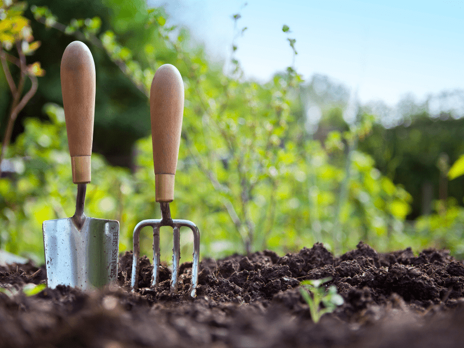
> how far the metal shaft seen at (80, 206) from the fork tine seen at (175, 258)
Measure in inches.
4.8 in.
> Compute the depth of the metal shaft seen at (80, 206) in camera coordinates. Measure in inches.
19.6 in.
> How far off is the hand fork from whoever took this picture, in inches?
18.3 in.
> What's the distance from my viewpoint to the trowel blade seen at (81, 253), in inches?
19.1 in.
